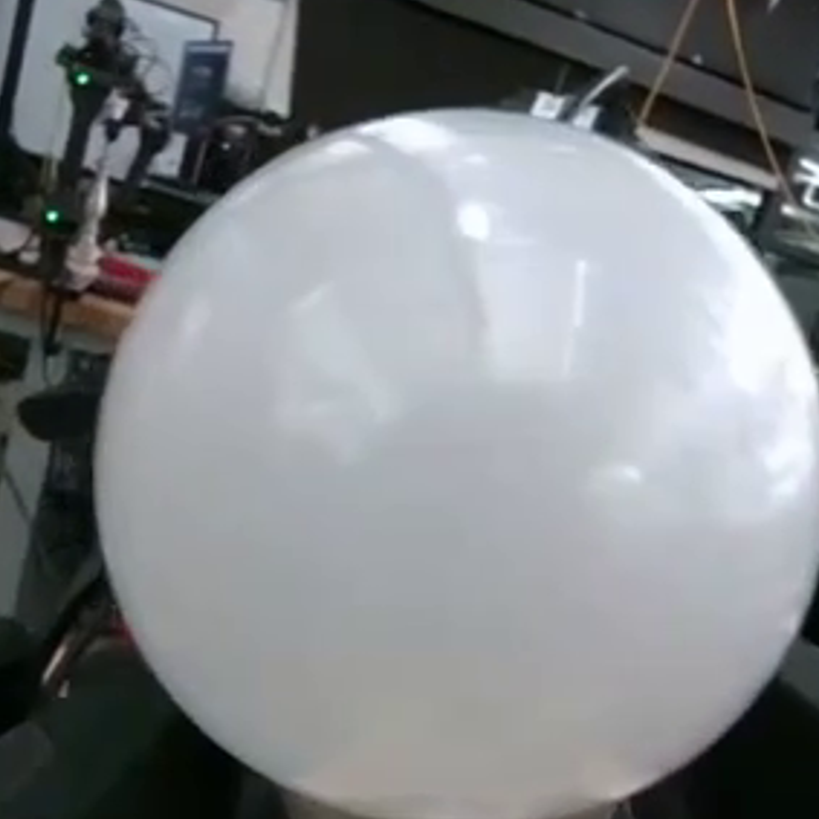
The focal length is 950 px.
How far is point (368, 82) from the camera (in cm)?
438.7
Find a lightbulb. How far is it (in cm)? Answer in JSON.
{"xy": [464, 464], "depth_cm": 5.8}
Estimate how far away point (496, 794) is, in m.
0.06
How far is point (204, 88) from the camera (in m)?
3.30
